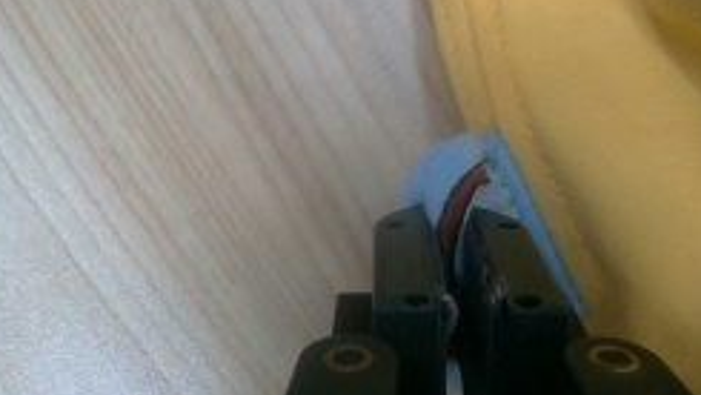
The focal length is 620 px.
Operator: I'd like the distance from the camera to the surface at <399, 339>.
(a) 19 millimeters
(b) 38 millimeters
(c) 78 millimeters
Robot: c
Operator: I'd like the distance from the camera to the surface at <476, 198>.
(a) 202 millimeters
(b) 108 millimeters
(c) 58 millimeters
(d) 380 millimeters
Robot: b
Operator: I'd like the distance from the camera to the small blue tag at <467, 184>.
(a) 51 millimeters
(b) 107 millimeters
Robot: b
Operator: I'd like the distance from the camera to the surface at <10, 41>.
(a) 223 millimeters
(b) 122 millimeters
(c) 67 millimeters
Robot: b
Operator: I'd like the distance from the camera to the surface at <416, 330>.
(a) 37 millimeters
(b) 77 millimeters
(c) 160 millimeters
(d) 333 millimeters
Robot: b
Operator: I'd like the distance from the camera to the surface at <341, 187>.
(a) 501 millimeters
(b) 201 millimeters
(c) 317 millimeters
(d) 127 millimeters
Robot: d
